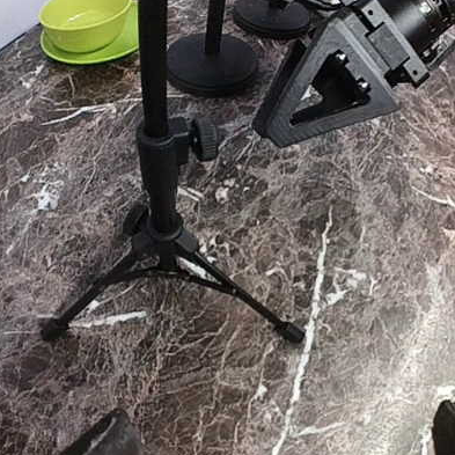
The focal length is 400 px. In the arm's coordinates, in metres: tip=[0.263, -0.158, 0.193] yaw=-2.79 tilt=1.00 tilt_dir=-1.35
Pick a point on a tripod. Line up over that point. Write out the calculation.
Tripod: pixel (164, 138)
Where the gripper would land: (236, 441)
Error right in the picture ≈ -0.048 m
Error up in the picture ≈ 0.114 m
Picture right, in the arm's axes = (cos(yaw), sin(yaw)) = (cos(-2.79), sin(-2.79)) = (-0.939, -0.344)
Picture up, in the arm's axes = (-sin(yaw), cos(yaw)) = (0.344, -0.939)
Move = error right × picture right + error up × picture up = -0.048 × (-0.939, -0.344) + 0.114 × (0.344, -0.939) = (0.084, -0.091) m
Goal = tip + move = (0.263, -0.158) + (0.084, -0.091) = (0.347, -0.249) m
Length of the move = √(0.084² + (-0.091)²) = 0.124 m
Lined up before the move (within 0.02 m)? 0.124 ≥ 0.02, so no
